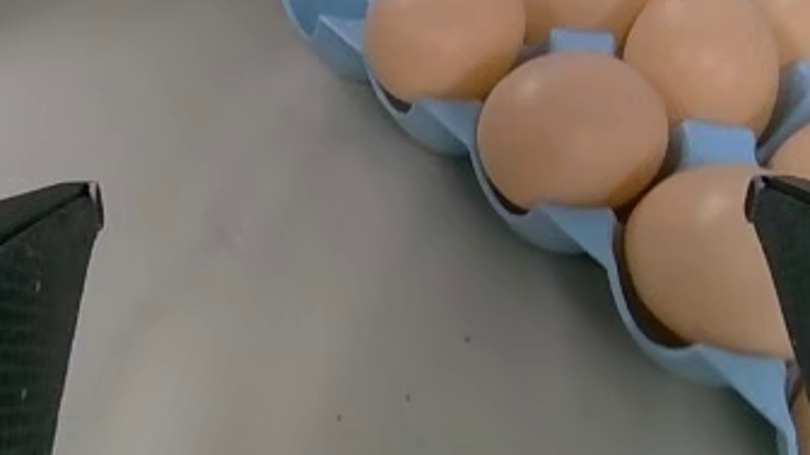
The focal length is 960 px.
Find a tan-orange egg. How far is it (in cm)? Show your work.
Position in the image: (702, 42)
Opposite edges: (625, 47), (776, 61)
Span in the image = sqrt((776 - 625)^2 + (61 - 47)^2) = 152 px
Real span: about 4.1 cm
Distance from the camera = focal length * real span / span in the image = 960 * 4.1 / 152 = 25.9 cm
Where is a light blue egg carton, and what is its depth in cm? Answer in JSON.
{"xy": [543, 227], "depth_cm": 23.8}
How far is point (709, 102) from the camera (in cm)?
25.5
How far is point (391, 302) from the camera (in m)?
0.24
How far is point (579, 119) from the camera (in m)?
0.23
